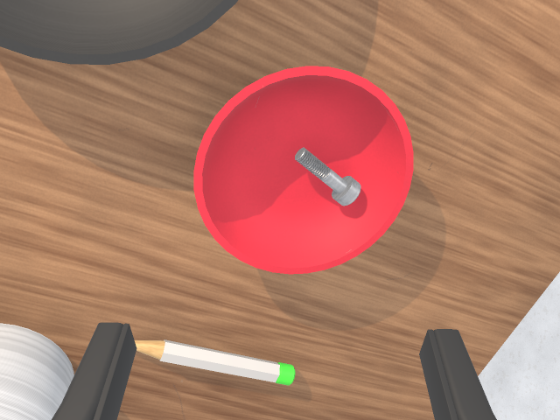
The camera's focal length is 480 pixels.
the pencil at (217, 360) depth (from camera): 0.226 metres
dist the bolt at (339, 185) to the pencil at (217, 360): 0.104 metres
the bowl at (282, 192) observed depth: 0.197 metres
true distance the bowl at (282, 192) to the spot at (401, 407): 0.160 metres
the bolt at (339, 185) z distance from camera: 0.189 metres
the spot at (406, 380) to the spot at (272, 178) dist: 0.149 metres
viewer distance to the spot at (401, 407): 0.276 metres
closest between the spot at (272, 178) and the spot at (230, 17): the spot at (230, 17)
